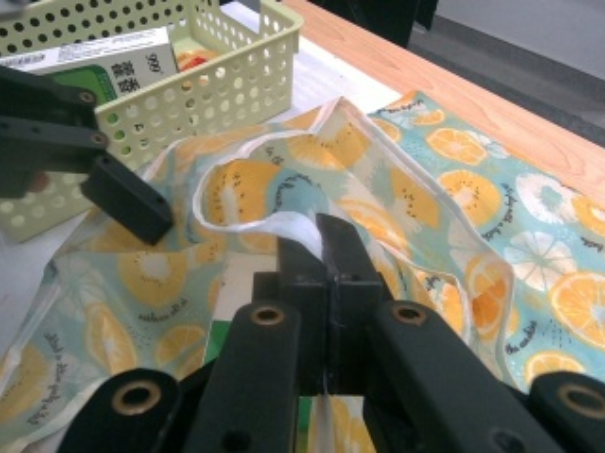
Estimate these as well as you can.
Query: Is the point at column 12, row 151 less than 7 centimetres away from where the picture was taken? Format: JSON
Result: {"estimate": false}
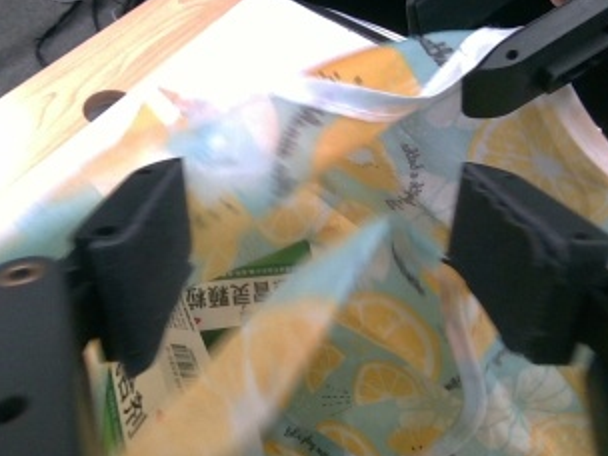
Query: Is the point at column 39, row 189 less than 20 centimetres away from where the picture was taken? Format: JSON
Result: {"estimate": false}
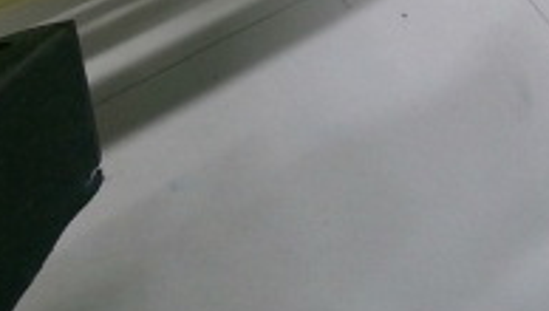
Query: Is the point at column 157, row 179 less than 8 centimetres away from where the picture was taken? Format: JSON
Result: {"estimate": false}
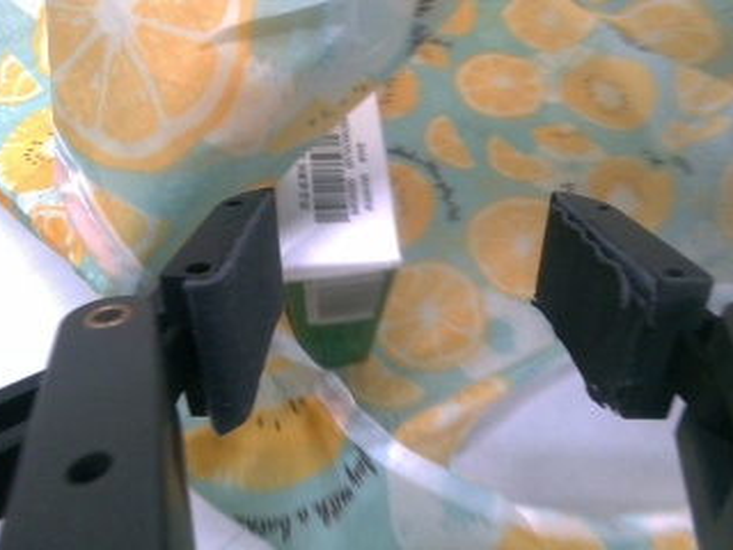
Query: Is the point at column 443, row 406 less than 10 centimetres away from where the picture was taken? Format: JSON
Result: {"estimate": false}
